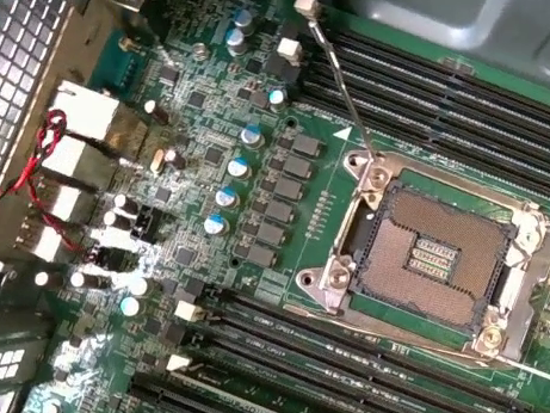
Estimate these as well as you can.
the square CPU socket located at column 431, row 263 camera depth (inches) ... 8.2
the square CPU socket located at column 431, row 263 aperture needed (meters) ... 0.059
